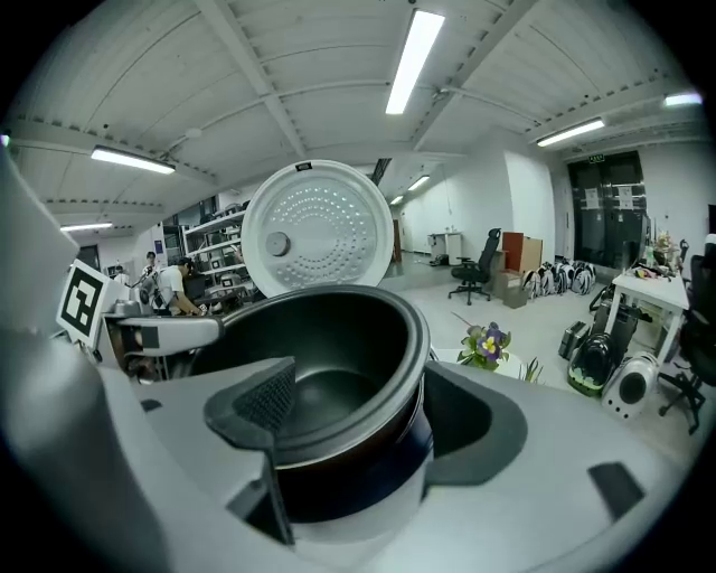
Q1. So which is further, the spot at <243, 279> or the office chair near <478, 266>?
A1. the spot at <243, 279>

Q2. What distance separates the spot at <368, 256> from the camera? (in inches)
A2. roughly 11.1 in

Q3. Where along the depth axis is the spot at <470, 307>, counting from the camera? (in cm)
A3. roughly 210.5 cm

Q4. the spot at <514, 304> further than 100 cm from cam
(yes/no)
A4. yes

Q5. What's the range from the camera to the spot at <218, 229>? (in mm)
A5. roughly 2773 mm

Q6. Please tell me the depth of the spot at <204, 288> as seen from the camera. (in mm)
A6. roughly 2400 mm

